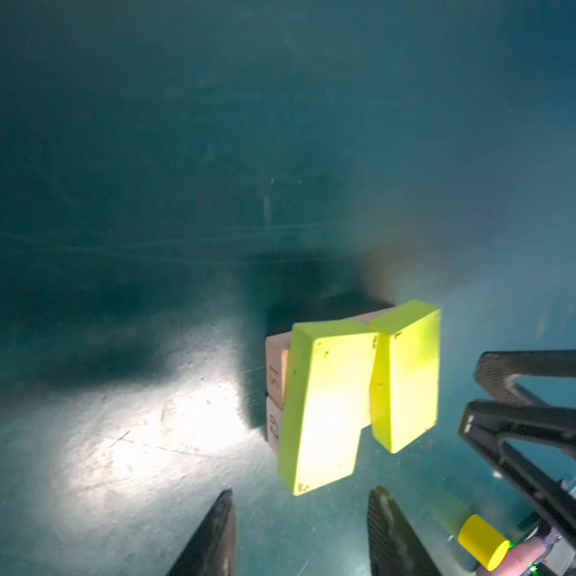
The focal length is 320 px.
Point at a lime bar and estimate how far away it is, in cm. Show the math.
Pixel: (331, 353)
Edges: (315, 488), (337, 320)
Span in pixels = √((337 - 315)² + (488 - 320)²) = 169 px
Physical span ≈ 6.4 cm
Distance = focal length · physical span / span in pixels = 320 · 6.4 / 169 = 12.1 cm
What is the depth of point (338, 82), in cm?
11.5
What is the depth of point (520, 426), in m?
0.129
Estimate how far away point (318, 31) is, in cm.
10.7
